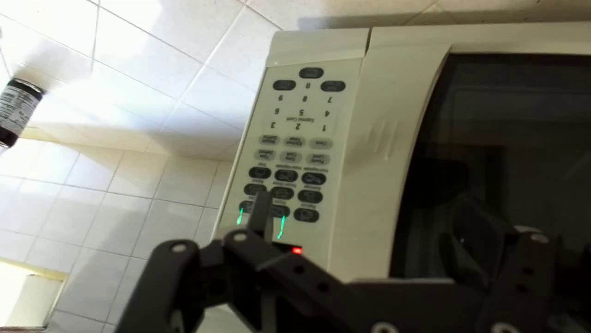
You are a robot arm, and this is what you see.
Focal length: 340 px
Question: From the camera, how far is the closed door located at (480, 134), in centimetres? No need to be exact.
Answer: 22 centimeters

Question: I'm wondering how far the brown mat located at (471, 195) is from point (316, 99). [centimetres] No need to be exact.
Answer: No brown mat in view

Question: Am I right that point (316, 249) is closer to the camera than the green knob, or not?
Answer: Not in view

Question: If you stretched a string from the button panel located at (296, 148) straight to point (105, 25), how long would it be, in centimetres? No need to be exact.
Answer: 27 centimeters

